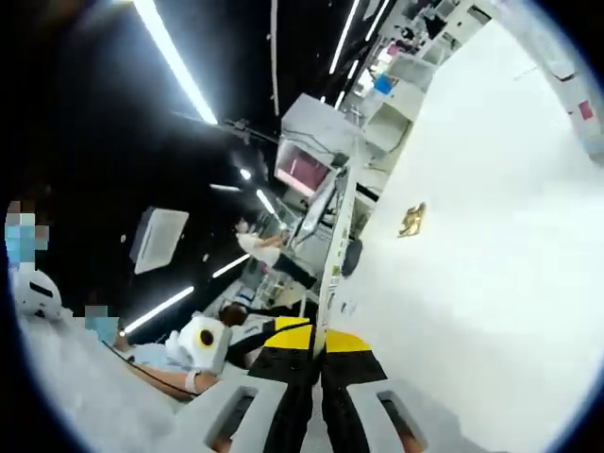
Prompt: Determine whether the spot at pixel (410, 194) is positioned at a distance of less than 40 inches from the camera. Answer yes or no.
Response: Yes.

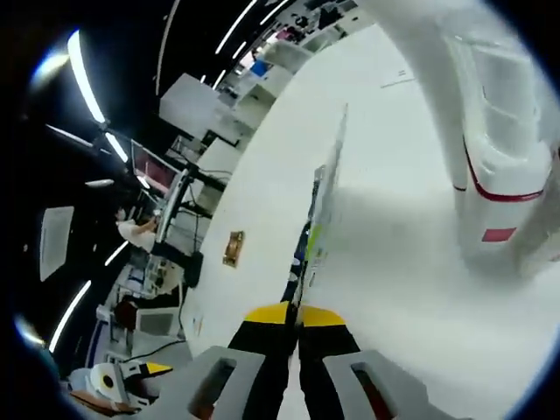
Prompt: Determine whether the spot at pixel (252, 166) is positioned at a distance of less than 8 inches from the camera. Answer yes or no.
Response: No.

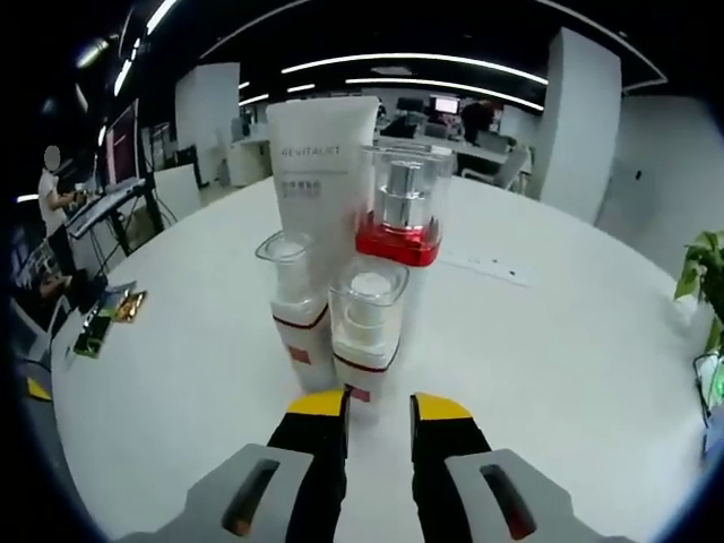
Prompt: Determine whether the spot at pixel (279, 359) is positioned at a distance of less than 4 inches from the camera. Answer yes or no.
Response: No.

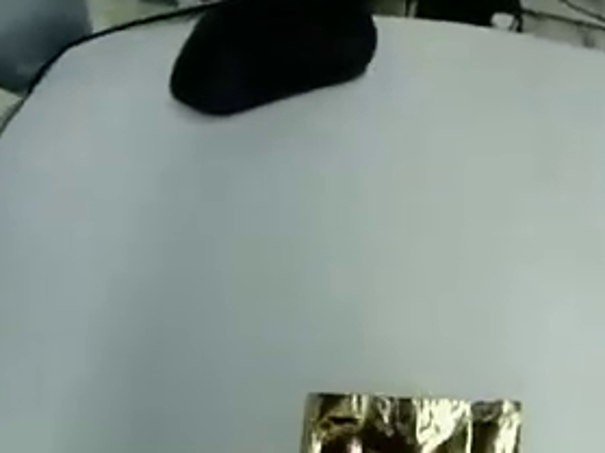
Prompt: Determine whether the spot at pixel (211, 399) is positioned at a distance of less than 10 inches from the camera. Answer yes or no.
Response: Yes.

